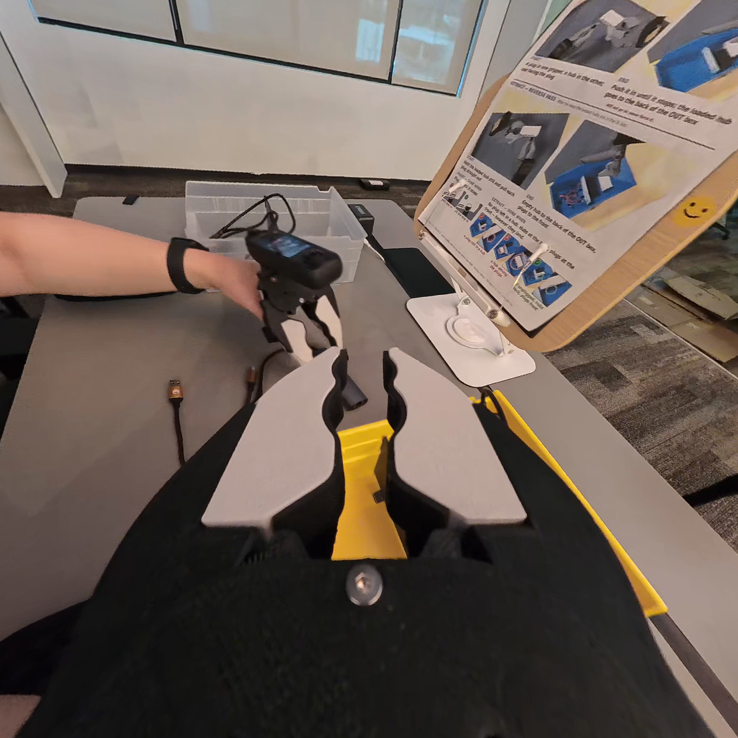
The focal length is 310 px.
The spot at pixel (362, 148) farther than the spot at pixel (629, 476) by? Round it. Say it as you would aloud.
Two hundred forty-two centimetres.

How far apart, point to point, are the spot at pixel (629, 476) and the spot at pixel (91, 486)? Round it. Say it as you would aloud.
Sixty-five centimetres.

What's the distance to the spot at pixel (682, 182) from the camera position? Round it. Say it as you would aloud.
Twenty-seven centimetres.

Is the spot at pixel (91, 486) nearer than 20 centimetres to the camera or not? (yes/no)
No.

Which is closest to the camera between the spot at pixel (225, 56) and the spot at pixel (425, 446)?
The spot at pixel (425, 446).

